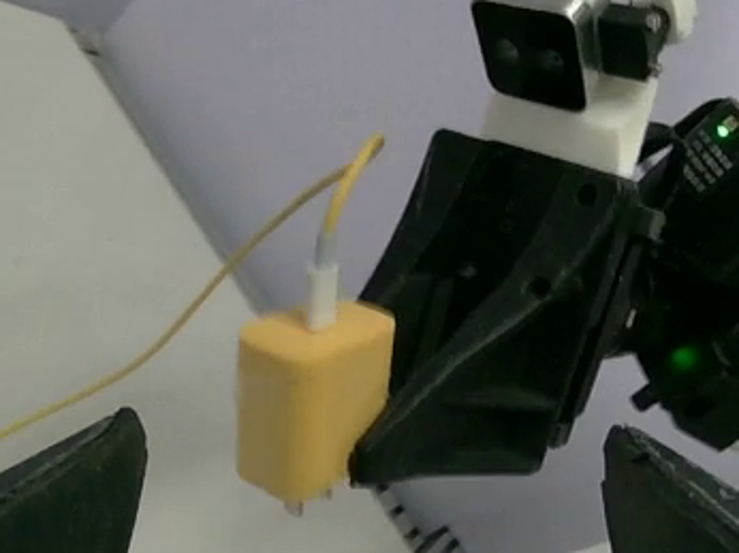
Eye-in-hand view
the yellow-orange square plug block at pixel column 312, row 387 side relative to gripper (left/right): left
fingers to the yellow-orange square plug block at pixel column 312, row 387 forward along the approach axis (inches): 1.5
